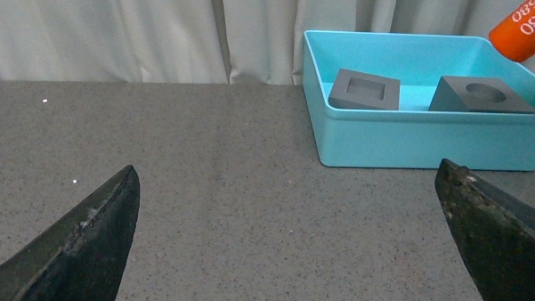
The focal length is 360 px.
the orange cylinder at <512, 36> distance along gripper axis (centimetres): 24.8
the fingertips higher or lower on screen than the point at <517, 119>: lower
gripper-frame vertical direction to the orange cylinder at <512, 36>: down
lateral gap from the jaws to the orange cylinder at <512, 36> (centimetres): right by 24.2
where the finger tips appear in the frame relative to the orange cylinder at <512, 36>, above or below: below
